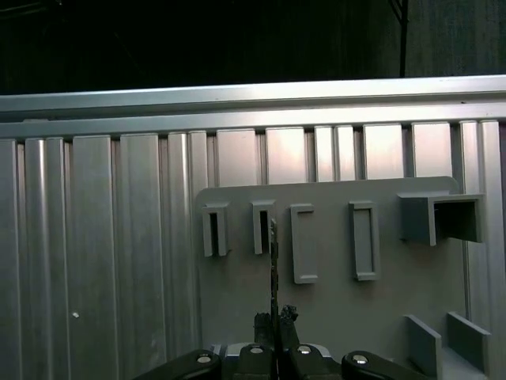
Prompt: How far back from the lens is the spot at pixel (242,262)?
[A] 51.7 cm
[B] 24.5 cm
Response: B

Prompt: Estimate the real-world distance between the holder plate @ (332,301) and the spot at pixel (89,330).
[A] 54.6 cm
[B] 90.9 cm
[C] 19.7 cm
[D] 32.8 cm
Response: C

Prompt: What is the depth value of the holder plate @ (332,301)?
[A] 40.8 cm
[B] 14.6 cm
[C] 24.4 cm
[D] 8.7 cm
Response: C

